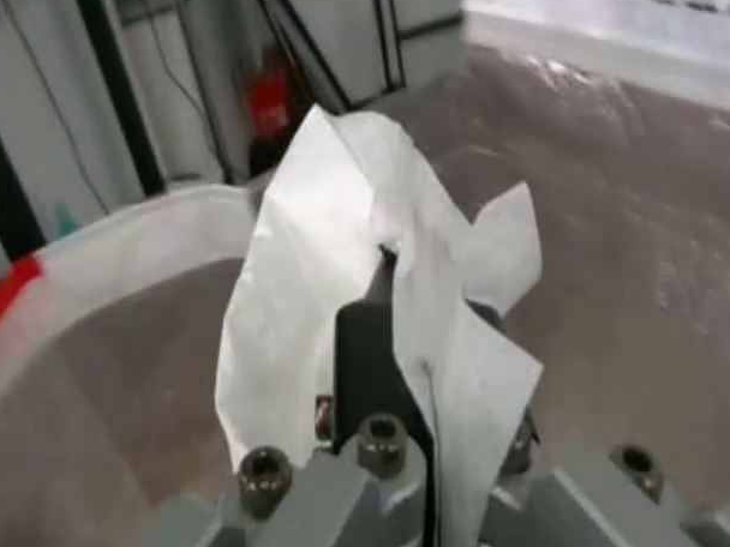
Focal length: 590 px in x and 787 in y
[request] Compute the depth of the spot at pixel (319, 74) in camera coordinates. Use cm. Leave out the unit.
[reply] 289.3
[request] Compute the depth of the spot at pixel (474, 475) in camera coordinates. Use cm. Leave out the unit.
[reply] 9.5
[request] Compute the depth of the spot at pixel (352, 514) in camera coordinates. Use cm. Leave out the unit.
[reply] 7.5
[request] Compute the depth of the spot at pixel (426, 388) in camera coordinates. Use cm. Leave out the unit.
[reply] 10.8
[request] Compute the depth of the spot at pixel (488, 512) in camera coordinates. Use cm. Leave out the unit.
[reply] 9.2
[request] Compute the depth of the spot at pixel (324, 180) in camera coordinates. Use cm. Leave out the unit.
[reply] 13.6
